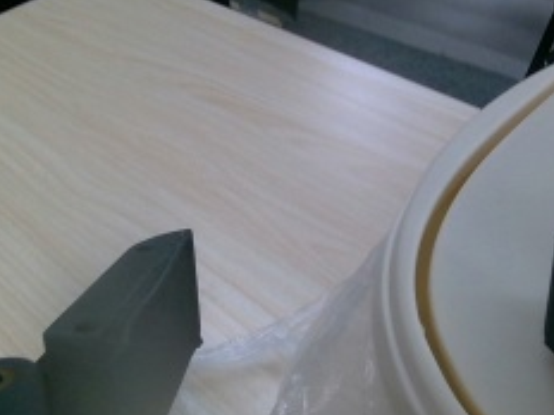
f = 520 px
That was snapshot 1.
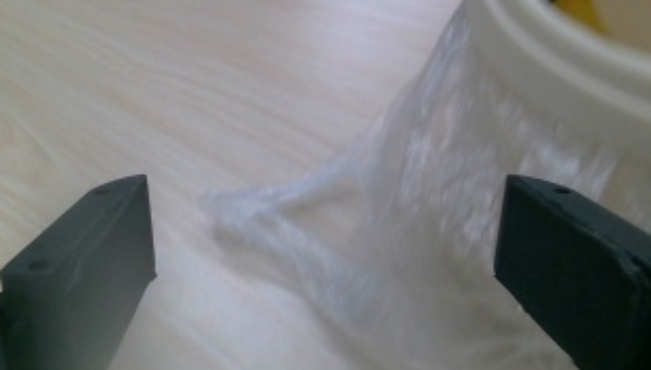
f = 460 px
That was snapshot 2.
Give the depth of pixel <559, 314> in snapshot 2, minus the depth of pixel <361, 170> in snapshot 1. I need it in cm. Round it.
-27
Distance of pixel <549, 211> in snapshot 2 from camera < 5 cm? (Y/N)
N.
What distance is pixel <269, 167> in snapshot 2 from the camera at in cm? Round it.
29
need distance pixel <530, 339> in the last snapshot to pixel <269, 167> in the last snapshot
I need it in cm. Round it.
17
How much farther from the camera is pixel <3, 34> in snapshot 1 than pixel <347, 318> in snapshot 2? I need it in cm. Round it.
27
